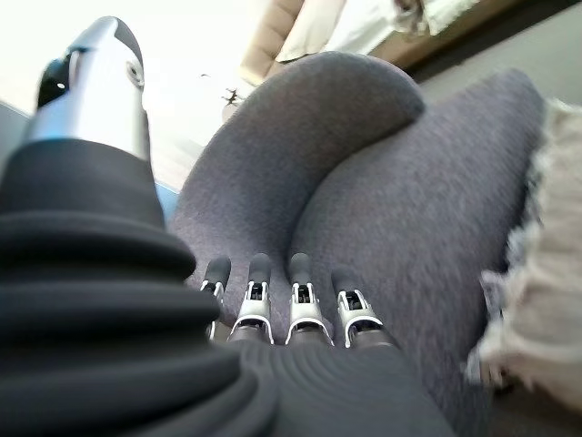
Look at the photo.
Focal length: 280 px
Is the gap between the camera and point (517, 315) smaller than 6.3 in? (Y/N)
N
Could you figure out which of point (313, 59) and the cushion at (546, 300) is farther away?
point (313, 59)
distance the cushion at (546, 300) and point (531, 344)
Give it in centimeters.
approximately 4.7 cm
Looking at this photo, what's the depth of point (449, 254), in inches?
approximately 15.0 in
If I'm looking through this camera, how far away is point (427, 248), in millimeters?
approximately 413 mm
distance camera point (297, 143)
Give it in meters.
approximately 0.869 m
